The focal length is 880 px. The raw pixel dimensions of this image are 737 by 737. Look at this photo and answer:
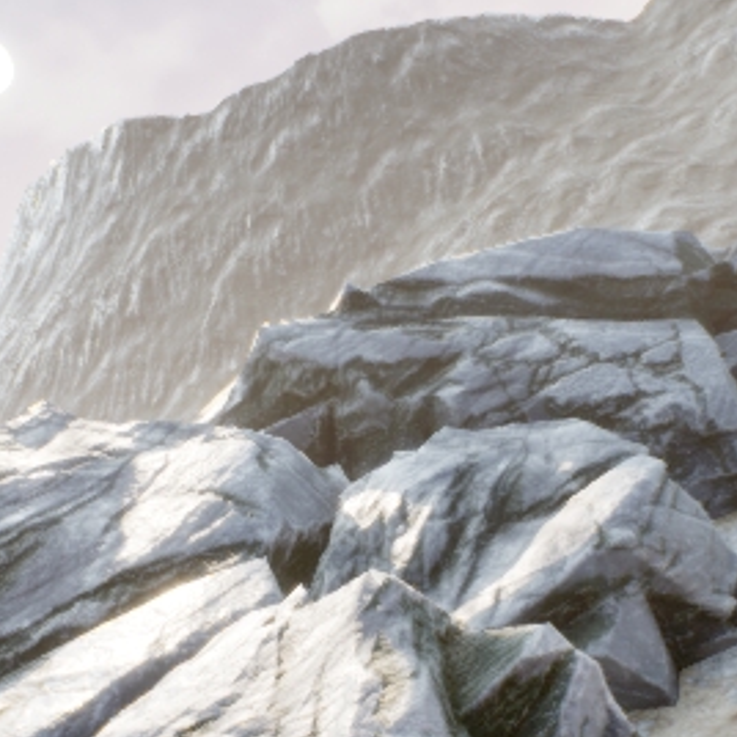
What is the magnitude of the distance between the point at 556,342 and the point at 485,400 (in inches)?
104

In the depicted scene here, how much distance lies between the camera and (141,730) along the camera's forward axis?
6.98 meters

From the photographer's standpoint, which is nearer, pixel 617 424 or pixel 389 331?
pixel 617 424

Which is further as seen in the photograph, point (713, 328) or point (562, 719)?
point (713, 328)

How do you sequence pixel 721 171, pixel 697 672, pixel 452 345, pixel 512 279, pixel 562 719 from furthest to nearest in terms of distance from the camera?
1. pixel 721 171
2. pixel 512 279
3. pixel 452 345
4. pixel 697 672
5. pixel 562 719

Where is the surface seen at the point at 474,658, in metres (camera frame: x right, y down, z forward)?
(0.91, 2.57, 7.53)

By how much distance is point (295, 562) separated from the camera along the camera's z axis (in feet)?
46.3

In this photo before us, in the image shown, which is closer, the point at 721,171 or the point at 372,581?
the point at 372,581

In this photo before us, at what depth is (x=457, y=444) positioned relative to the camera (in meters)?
16.8

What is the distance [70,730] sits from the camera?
853 cm

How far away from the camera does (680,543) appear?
40.2 ft

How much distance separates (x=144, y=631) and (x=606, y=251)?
18027 mm

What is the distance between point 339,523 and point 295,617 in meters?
7.78

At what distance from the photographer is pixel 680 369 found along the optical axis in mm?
18971

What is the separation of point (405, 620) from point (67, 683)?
15.5 ft

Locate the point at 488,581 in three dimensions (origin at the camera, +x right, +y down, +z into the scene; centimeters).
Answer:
(166, 306, 1229)

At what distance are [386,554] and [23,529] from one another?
241 inches

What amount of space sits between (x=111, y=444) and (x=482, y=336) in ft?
30.3

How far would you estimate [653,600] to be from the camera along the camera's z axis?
456 inches

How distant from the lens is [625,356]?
19670 millimetres

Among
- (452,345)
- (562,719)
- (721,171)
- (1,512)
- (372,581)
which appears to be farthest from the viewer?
(721,171)

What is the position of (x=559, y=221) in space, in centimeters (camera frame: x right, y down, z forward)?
(1460, -1096, 7089)

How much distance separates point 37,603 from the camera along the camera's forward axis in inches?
495
